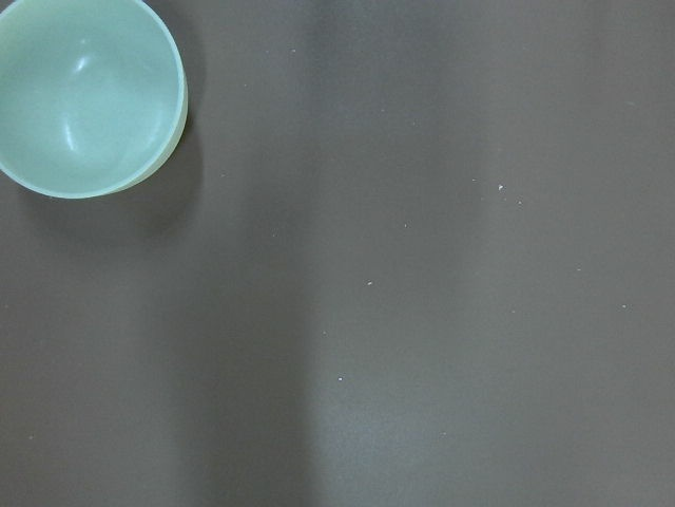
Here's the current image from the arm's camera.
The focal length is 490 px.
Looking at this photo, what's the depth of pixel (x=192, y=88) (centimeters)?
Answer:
35.5 cm
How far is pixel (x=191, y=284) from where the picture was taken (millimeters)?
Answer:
354 mm
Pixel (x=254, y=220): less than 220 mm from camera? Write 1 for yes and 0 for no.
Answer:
0
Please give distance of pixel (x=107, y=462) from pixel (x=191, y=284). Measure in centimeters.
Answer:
14.3 cm
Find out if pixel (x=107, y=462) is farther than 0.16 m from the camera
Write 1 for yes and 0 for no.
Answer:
1
